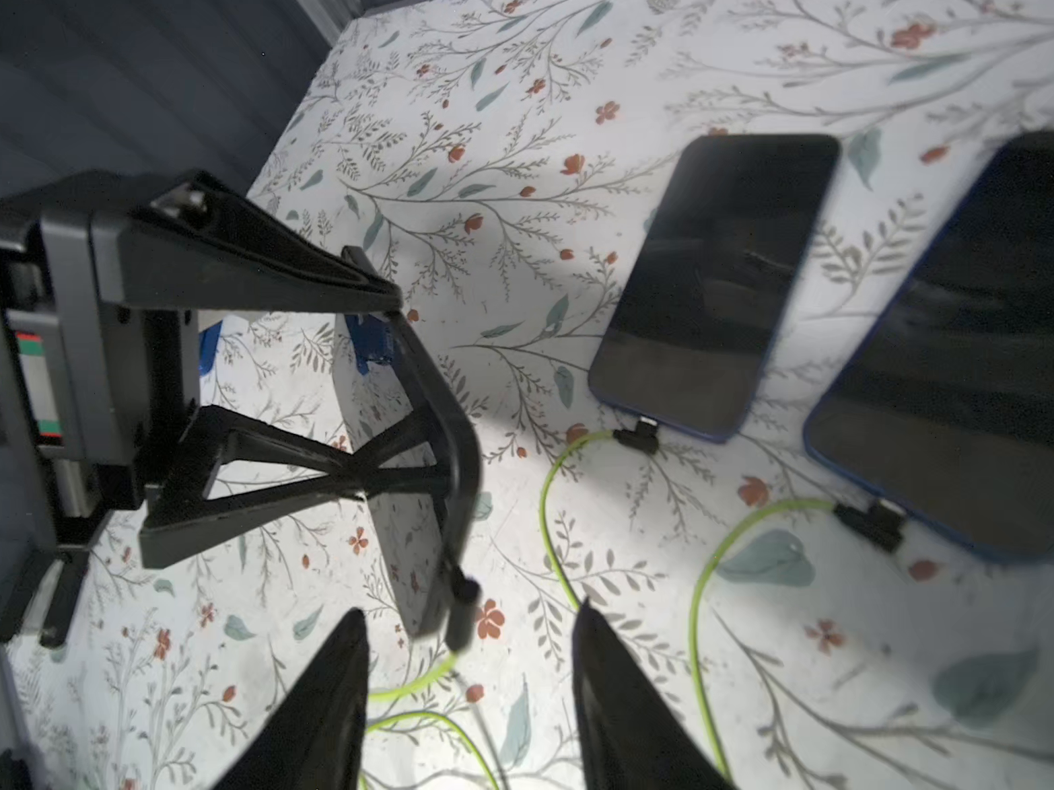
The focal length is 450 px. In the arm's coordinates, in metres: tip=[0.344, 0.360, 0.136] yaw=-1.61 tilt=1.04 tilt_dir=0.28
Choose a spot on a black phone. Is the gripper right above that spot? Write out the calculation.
Black phone: at (688, 340)
Where the gripper would land: (613, 642)
Error right in the image ≈ 0.052 m
Error up in the image ≈ 0.118 m
Image right, in the arm's axes = (cos(yaw), sin(yaw)) = (cos(-1.61), sin(-1.61)) = (-0.039, -0.999)
Image up, in the arm's axes = (-sin(yaw), cos(yaw)) = (0.999, -0.039)
Move = error right × image right + error up × image up = 0.052 × (-0.039, -0.999) + 0.118 × (0.999, -0.039) = (0.116, -0.057) m
Goal = tip + move = (0.344, 0.360) + (0.116, -0.057) = (0.460, 0.303) m
Length of the move = √(0.116² + (-0.057)²) = 0.129 m
Lined up (within 0.02 m)? 0.129 ≥ 0.02, so no
